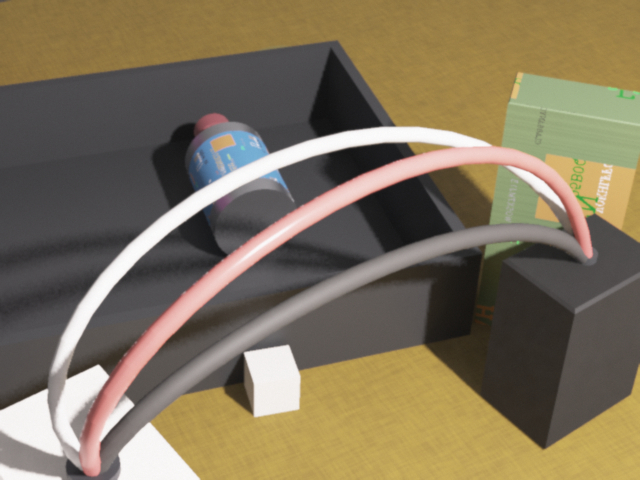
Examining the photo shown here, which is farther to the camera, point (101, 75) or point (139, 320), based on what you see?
point (101, 75)

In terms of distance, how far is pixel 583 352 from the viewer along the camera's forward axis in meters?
0.755

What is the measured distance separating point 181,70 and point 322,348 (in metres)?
0.297

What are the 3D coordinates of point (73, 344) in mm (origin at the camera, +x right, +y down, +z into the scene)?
(-106, 45, 531)

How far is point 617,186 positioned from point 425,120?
13.05 inches

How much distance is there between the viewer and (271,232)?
1.632 feet

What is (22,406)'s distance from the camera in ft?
1.958

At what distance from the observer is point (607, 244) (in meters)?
0.770

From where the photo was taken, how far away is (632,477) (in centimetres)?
78.1

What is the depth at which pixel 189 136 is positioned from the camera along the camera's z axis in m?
1.053

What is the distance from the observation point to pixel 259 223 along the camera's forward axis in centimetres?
91.3

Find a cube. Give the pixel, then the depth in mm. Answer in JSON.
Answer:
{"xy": [271, 380], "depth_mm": 795}

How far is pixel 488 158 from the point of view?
591 millimetres

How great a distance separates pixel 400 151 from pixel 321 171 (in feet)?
0.383

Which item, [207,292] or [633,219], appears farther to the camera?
[633,219]

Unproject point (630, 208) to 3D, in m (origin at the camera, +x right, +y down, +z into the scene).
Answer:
(0.253, -0.026, 1.005)

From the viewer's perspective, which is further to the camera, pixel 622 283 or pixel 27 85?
pixel 27 85

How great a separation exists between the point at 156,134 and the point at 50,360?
0.321 meters
